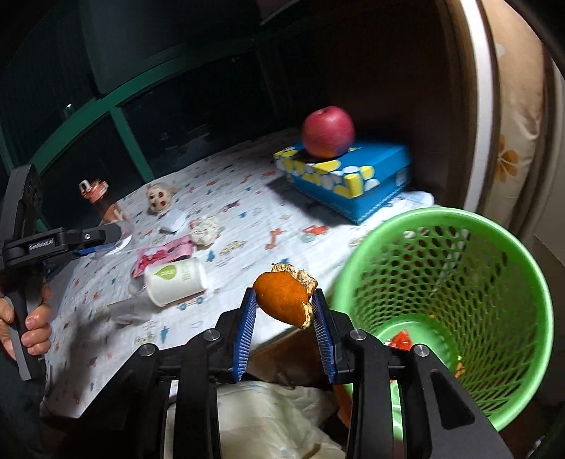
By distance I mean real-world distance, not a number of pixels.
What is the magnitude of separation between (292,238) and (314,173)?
4.27 inches

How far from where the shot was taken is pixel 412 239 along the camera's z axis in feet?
0.81

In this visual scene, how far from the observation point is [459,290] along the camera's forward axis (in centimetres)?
25.5

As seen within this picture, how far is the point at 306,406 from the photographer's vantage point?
41.5 cm

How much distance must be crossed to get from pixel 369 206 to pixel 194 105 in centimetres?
73.2

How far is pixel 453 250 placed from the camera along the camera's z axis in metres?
0.23

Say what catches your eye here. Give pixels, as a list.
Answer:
- green basket (494, 247)

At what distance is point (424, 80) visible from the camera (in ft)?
0.65

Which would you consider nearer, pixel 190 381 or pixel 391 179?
pixel 190 381

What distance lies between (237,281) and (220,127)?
0.69 metres

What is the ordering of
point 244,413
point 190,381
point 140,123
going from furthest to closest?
point 140,123
point 244,413
point 190,381

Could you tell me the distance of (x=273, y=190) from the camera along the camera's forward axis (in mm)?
481

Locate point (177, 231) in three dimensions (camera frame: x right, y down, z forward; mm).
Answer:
(-252, -22, 480)

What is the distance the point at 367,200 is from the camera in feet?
0.98

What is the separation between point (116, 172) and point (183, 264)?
67.8 centimetres

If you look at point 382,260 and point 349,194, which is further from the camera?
point 349,194

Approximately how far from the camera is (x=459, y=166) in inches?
9.61

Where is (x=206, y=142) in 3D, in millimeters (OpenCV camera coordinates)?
(-299, -385, 758)
